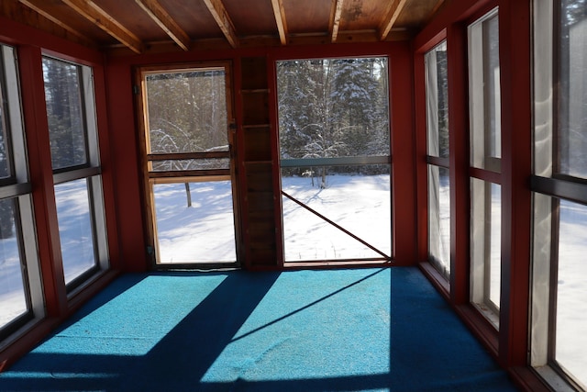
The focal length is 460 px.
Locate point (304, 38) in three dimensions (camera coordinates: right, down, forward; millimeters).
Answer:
(139, -1914, 5539)

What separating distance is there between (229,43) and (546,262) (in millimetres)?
4042

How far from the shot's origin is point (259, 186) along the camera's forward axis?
582 cm

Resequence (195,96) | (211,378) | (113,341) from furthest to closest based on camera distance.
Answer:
(195,96) > (113,341) > (211,378)

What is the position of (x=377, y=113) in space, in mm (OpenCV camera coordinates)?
(1066, -1049, 5801)

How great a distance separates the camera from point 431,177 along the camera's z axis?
213 inches

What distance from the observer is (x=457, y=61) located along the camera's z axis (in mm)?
4059

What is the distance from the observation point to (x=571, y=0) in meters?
2.54

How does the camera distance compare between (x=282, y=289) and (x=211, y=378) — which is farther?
(x=282, y=289)

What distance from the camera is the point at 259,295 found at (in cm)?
499

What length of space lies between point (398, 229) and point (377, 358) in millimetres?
2459

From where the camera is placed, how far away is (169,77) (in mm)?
5785

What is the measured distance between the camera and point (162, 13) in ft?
14.6

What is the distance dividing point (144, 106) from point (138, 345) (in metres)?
3.10

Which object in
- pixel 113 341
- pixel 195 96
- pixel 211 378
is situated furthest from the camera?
pixel 195 96

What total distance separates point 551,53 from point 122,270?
529 centimetres

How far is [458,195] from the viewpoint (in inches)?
164

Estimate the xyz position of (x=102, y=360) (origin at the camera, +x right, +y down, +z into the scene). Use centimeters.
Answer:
(-154, 132, 368)

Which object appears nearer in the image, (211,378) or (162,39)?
(211,378)

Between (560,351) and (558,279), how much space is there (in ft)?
1.53

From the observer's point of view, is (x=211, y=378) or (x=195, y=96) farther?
(x=195, y=96)

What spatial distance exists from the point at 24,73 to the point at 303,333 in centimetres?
342

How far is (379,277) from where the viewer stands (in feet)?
17.7
